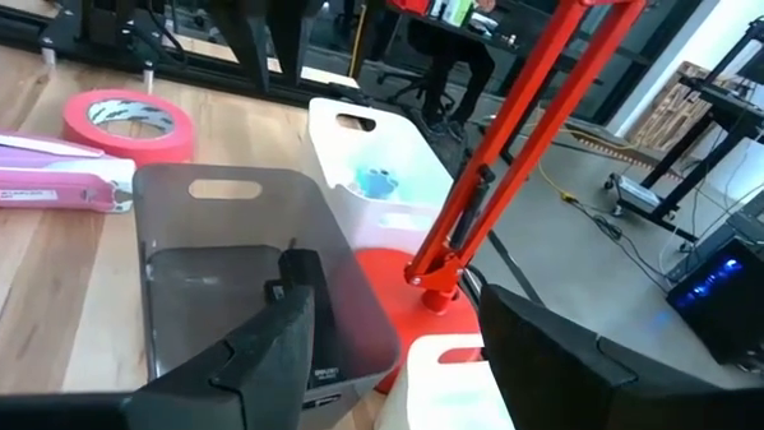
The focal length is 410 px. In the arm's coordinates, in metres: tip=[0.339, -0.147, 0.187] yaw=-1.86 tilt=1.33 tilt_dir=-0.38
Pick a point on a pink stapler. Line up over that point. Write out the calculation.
Pink stapler: pixel (12, 171)
Spot straight below the gripper: below the picture
Error right in the picture ≈ -0.239 m
Error up in the picture ≈ 0.198 m
Picture right, in the arm's axes = (cos(yaw), sin(yaw)) = (cos(-1.86), sin(-1.86)) = (-0.285, -0.958)
Picture up, in the arm's axes = (-sin(yaw), cos(yaw)) = (0.958, -0.285)
Move = error right × picture right + error up × picture up = -0.239 × (-0.285, -0.958) + 0.198 × (0.958, -0.285) = (0.258, 0.173) m
Goal = tip + move = (0.339, -0.147) + (0.258, 0.173) = (0.597, 0.026) m
Distance to move = √(0.258² + 0.173²) = 0.311 m
Lined up already (within 0.02 m)? 0.311 ≥ 0.02, so no
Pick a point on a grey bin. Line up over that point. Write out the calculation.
Grey bin: pixel (212, 240)
Spot straight below the gripper: below the picture
Error right in the picture ≈ -0.089 m
Error up in the picture ≈ 0.210 m
Picture right, in the arm's axes = (cos(yaw), sin(yaw)) = (cos(-1.86), sin(-1.86)) = (-0.285, -0.958)
Picture up, in the arm's axes = (-sin(yaw), cos(yaw)) = (0.958, -0.285)
Move = error right × picture right + error up × picture up = -0.089 × (-0.285, -0.958) + 0.210 × (0.958, -0.285) = (0.227, 0.025) m
Goal = tip + move = (0.339, -0.147) + (0.227, 0.025) = (0.566, -0.122) m
Distance to move = √(0.227² + 0.025²) = 0.228 m
Lined up already (within 0.02 m)? 0.228 ≥ 0.02, so no
